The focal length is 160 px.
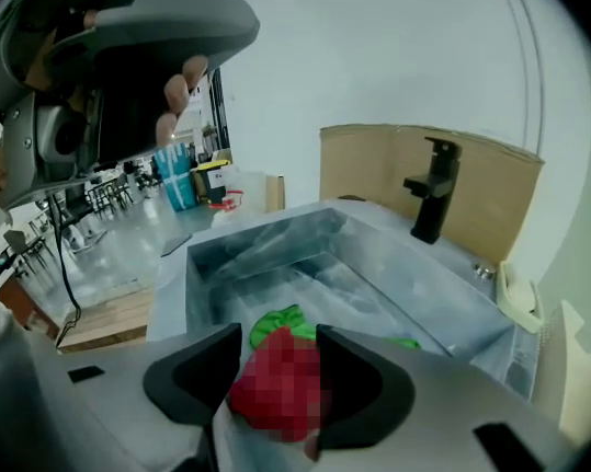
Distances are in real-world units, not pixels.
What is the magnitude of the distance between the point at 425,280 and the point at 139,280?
1649 mm

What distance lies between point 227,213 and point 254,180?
1.255 ft

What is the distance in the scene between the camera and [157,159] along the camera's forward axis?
4.946ft

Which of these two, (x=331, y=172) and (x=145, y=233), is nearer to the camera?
(x=331, y=172)

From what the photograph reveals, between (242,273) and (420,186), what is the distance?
35.7 cm

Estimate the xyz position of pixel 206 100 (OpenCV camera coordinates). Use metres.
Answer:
(-2.308, -3.762, 3.381)

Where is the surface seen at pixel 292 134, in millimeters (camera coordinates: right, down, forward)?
(-8, -490, 724)

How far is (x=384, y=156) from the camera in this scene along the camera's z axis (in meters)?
0.383

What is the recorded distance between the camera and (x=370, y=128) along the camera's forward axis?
0.393m

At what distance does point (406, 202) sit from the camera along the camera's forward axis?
1.200 ft

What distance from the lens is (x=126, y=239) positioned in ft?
4.902

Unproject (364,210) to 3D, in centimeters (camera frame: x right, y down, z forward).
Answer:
(16.7, -6.1, 38.6)

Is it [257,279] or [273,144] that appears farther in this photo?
[273,144]

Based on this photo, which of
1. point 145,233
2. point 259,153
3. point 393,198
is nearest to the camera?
point 393,198

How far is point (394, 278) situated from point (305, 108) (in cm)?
69.1

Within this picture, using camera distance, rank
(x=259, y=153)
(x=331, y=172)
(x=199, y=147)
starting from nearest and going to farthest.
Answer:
(x=331, y=172) → (x=259, y=153) → (x=199, y=147)

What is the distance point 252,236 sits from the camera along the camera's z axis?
0.330 m

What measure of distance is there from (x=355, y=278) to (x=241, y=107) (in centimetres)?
157.9

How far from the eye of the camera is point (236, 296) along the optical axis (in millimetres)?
316

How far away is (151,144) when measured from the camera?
0.076 m

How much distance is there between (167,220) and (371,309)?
2.440m

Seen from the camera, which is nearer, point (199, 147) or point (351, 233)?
point (351, 233)

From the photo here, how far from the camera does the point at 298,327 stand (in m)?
0.247
